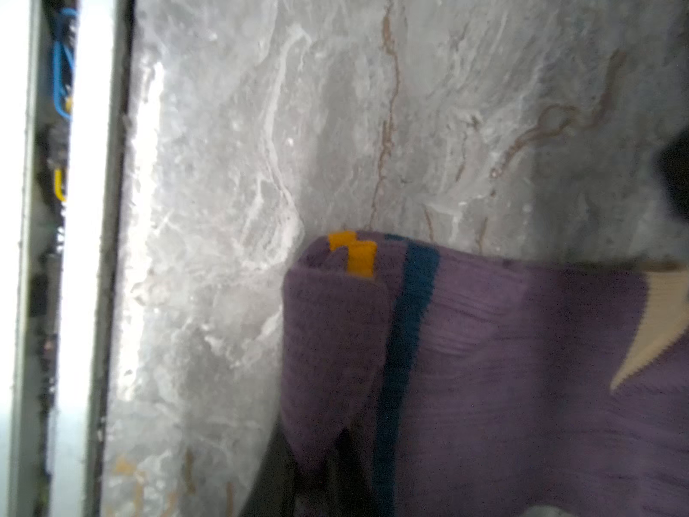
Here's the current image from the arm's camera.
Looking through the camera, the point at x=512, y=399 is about 12 centimeters away.
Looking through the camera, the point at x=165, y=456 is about 9 centimeters away.
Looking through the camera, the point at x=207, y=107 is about 8 centimeters away.
